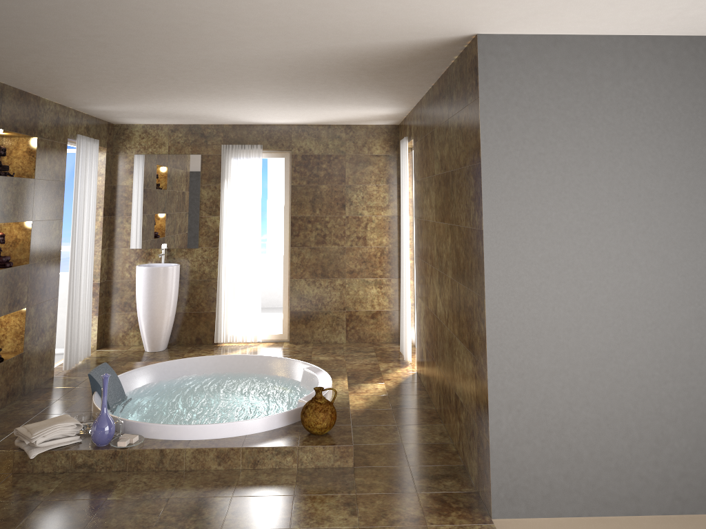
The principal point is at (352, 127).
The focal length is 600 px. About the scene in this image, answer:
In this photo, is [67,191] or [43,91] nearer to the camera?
[43,91]

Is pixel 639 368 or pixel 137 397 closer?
pixel 639 368

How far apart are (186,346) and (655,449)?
496cm

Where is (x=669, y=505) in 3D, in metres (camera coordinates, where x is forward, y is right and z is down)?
(3.02, 1.60, 1.92)

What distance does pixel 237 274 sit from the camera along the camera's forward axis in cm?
676

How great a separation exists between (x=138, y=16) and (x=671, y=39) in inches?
113

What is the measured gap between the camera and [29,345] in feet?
16.5

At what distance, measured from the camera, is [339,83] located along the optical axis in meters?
4.66

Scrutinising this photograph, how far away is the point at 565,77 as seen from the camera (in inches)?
129

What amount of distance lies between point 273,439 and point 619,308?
2201mm

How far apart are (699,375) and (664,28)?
1836 millimetres

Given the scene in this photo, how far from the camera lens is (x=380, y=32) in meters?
3.26

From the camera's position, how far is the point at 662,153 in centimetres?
325

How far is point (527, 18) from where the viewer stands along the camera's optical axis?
3035mm

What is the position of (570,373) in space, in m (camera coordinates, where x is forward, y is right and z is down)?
(3.08, 1.13, 1.27)

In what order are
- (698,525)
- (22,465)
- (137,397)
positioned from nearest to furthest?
(698,525) → (22,465) → (137,397)

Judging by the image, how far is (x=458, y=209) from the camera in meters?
3.76

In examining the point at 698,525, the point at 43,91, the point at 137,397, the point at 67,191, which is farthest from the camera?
the point at 67,191

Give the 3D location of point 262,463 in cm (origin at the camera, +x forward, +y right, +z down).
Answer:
(355, -54, 201)

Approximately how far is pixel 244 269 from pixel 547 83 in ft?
15.0

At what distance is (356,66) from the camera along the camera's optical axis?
13.4 ft

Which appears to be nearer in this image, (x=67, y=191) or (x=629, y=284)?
(x=629, y=284)

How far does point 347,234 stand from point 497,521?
408 centimetres
